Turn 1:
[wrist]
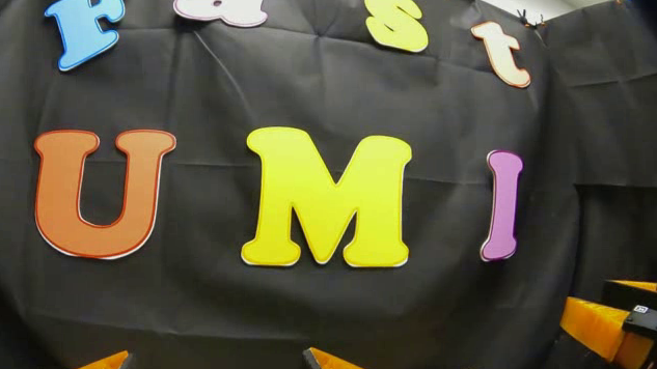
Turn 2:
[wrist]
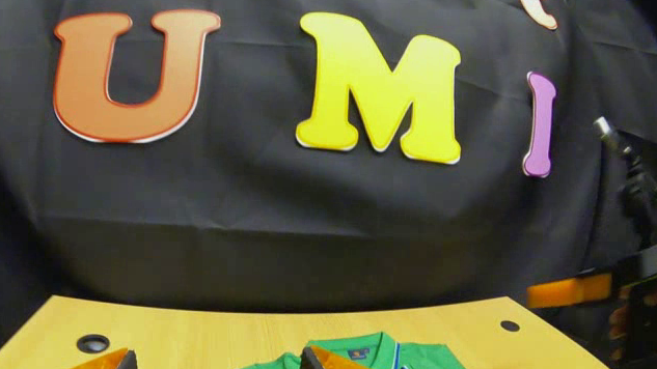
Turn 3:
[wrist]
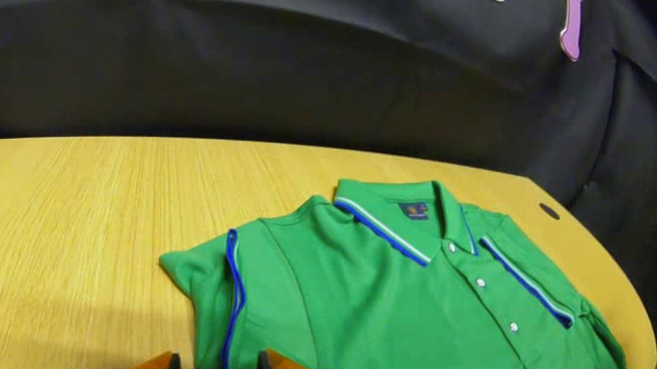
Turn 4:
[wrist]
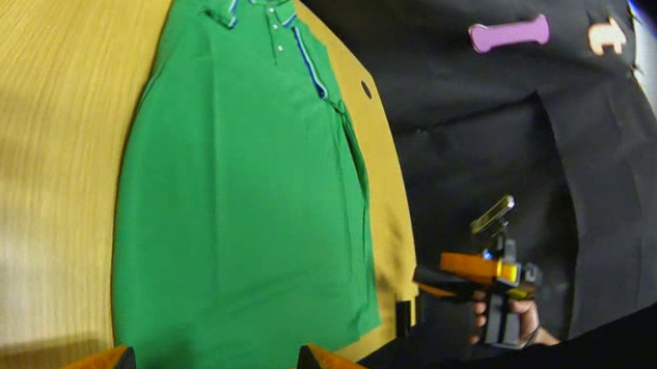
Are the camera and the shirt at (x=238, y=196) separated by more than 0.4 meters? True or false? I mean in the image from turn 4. false
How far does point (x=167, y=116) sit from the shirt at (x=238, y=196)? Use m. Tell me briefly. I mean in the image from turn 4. Around 0.079 meters.
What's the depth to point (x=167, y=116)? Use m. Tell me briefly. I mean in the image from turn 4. Approximately 0.185 meters.
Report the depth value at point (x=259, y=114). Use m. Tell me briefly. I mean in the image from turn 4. Roughly 0.286 meters from the viewpoint.
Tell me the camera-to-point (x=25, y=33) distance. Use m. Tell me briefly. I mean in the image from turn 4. I'd estimate 0.107 meters.
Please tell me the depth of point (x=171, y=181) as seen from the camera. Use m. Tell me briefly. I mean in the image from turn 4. Roughly 0.173 meters from the viewpoint.
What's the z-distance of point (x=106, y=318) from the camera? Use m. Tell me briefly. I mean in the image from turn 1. Around 0.452 meters.
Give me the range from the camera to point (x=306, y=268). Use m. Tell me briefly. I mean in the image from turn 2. Maybe 0.560 meters.
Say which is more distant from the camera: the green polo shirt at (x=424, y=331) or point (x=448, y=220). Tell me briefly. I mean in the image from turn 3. That would be point (x=448, y=220).
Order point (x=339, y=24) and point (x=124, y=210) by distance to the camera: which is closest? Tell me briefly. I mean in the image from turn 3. That would be point (x=124, y=210).
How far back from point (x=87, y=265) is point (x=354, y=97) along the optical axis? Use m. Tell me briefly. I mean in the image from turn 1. Looks like 0.230 meters.
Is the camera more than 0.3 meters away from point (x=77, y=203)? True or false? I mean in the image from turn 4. false
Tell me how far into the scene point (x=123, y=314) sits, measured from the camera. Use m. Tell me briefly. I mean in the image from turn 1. About 0.466 meters.
